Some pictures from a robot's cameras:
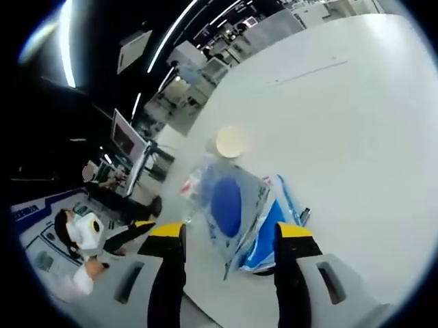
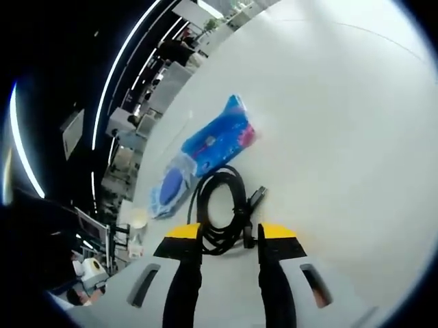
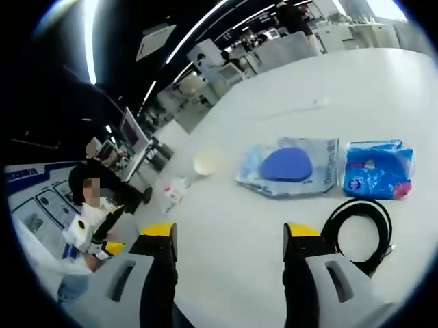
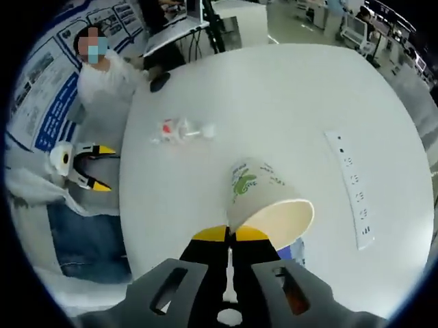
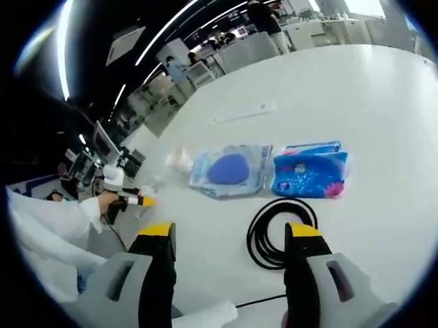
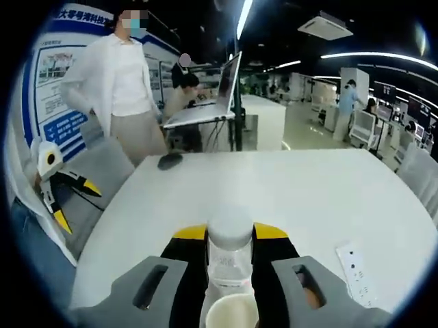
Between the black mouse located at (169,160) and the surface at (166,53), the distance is 458.4cm.
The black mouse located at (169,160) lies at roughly 50.4cm from the camera.
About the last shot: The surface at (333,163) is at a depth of 47.0cm.
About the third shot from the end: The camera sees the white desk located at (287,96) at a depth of 33.0cm.
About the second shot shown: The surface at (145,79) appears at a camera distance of 263.5cm.
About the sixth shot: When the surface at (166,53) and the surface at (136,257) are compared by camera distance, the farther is the surface at (166,53).
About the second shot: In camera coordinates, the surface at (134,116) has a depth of 262.2cm.
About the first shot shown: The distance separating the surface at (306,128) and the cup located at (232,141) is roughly 15.2cm.
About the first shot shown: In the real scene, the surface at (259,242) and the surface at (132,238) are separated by 28.5cm, point to point.
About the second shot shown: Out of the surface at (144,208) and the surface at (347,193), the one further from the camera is the surface at (144,208).
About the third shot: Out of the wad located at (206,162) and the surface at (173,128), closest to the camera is the wad located at (206,162).
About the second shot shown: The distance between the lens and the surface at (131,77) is 391.4cm.
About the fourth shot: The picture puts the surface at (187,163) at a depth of 31.5cm.
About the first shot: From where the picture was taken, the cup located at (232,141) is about 30.4cm away.
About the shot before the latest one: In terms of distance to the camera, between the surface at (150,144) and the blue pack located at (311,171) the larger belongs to the surface at (150,144).
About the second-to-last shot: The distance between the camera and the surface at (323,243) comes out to 6.4cm.
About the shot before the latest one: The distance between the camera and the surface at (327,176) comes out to 19.4cm.
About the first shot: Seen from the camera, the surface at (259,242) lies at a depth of 13.3cm.
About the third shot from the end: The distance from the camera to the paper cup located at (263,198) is 9.3cm.
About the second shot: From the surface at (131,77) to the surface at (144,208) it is 579.5cm.
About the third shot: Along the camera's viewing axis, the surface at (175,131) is 212.2cm out.
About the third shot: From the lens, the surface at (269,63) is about 94.2cm away.
